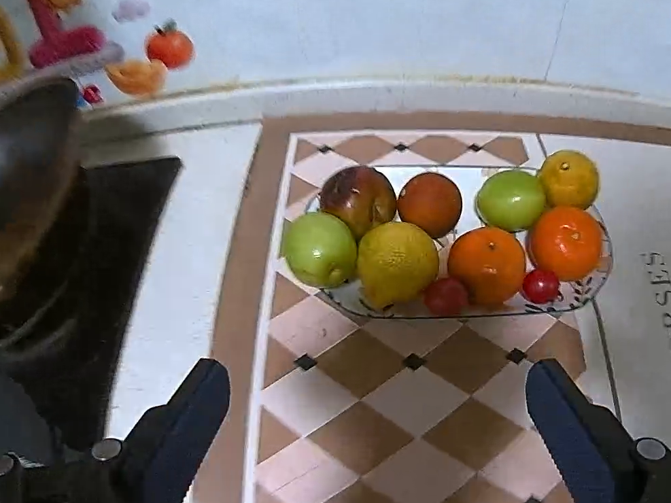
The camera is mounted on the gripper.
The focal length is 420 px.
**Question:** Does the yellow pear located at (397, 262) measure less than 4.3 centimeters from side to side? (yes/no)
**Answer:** No.

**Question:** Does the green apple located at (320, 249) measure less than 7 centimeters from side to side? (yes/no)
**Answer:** Yes.

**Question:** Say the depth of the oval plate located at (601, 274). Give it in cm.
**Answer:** 31.8 centimeters.

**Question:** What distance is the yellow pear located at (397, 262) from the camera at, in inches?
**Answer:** 11.3 inches.

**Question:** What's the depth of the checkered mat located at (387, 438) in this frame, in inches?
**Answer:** 10.9 inches.

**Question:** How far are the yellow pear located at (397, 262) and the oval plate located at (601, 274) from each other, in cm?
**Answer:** 18.1 centimeters.

